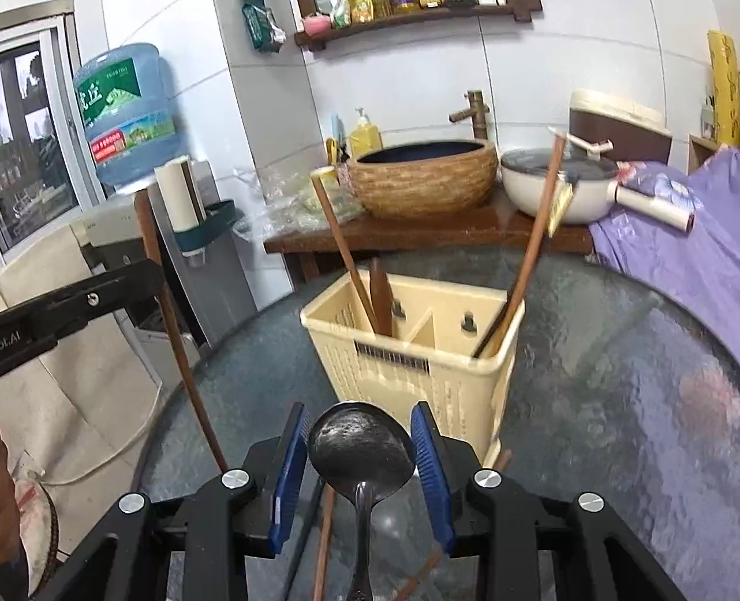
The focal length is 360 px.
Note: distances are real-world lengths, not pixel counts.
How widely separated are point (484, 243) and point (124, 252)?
900mm

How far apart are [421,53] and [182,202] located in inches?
32.41

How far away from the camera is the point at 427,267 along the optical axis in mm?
621

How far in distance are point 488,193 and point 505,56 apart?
0.48 m

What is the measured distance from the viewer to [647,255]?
1.772ft

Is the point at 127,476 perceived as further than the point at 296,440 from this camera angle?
Yes

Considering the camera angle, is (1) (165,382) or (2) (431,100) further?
(1) (165,382)

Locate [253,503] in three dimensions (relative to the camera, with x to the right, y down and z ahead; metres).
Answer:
(-0.027, 0.047, 0.069)

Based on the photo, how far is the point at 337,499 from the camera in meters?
0.28

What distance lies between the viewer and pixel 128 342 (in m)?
0.98

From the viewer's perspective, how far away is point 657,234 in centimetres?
52.2

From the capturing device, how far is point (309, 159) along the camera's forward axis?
43.10 inches

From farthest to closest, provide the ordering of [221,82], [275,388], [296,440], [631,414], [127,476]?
[127,476]
[221,82]
[275,388]
[631,414]
[296,440]

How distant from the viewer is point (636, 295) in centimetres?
43.9

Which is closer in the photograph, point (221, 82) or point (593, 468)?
point (593, 468)

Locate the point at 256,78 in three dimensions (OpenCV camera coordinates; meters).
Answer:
(-0.307, -0.624, 0.812)

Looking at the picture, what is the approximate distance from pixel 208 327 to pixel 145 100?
66.4cm

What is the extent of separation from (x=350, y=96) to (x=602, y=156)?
2.633ft

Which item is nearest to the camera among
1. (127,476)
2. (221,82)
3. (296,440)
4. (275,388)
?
(296,440)

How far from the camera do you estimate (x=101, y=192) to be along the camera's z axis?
0.87 m

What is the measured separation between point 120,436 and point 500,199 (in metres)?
1.37

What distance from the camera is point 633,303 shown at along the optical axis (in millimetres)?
426

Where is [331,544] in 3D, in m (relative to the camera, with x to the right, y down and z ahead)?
(-0.030, 0.200, 0.241)
